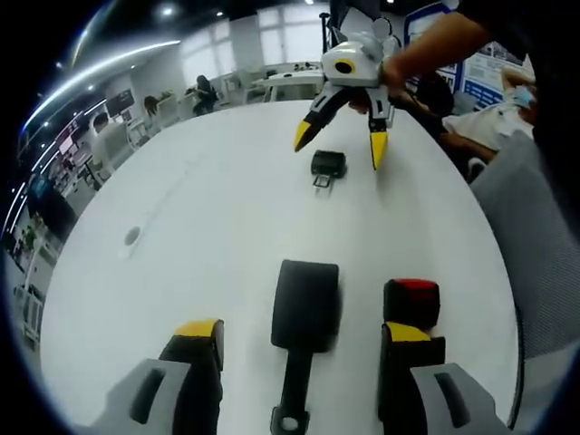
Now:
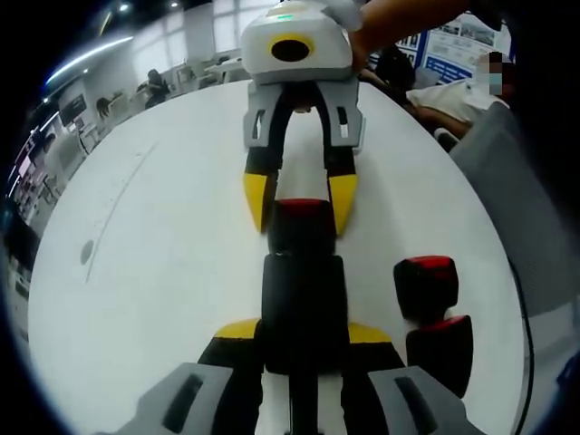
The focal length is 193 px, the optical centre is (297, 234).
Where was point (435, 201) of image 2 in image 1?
[441, 229]
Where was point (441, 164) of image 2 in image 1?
[458, 195]
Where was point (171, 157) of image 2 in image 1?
[220, 166]
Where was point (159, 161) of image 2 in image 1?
[209, 168]
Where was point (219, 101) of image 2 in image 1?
[266, 118]
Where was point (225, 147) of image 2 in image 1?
[266, 164]
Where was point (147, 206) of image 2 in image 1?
[196, 204]
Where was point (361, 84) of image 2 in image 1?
[396, 110]
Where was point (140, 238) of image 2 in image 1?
[187, 228]
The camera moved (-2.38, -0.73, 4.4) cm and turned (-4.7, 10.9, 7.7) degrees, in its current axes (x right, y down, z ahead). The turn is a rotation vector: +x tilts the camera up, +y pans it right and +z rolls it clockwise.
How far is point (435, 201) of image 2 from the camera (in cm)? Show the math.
In image 1: (441, 229)
Lens distortion: too large to triangulate
Depth ≈ 19.4 cm
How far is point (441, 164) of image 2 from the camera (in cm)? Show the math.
In image 1: (458, 195)
Lens distortion: too large to triangulate
Depth ≈ 24.3 cm
